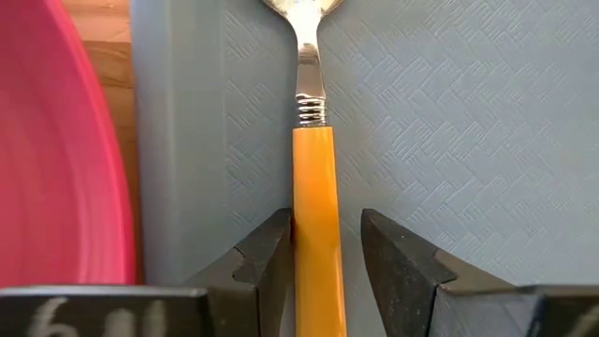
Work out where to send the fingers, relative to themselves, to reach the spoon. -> 0.4 cm to the left; 1.0 cm down; 1.6 cm back
